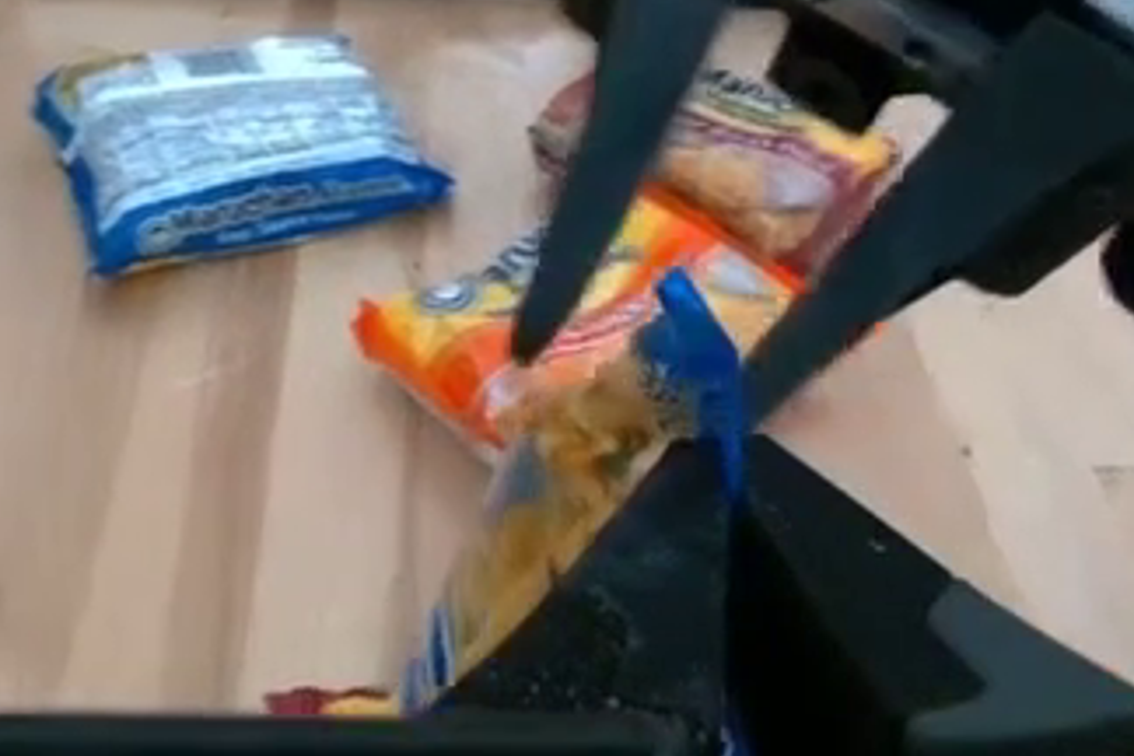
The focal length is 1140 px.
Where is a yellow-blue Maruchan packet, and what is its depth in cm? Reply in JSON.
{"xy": [232, 145], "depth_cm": 41.2}
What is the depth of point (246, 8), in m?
0.543
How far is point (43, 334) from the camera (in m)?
0.380
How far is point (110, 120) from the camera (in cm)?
41.3
